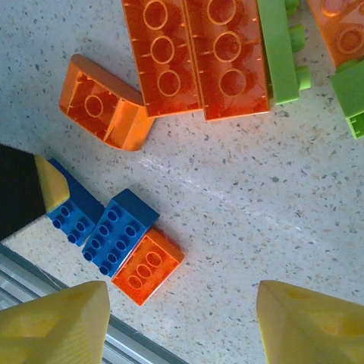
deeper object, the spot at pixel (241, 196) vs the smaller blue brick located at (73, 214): the smaller blue brick located at (73, 214)
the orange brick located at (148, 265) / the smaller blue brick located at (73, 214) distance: 0.067 m
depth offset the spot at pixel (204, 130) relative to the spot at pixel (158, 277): -0.044 m
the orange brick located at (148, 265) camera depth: 0.217 m
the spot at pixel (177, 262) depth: 0.203 m
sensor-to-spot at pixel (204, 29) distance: 0.136 m
